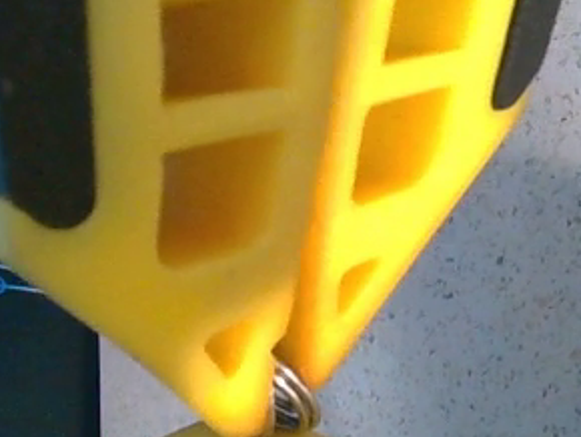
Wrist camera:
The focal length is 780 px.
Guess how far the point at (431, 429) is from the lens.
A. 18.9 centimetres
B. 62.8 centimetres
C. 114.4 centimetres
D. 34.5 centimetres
D. 34.5 centimetres
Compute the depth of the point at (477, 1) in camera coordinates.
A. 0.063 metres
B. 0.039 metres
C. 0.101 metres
A. 0.063 metres
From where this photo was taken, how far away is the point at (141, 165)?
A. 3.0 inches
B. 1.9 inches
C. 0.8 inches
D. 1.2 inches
B. 1.9 inches
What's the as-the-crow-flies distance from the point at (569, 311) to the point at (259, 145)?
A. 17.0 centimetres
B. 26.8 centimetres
B. 26.8 centimetres
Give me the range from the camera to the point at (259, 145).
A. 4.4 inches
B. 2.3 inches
B. 2.3 inches
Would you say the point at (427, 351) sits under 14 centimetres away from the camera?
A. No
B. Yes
A. No
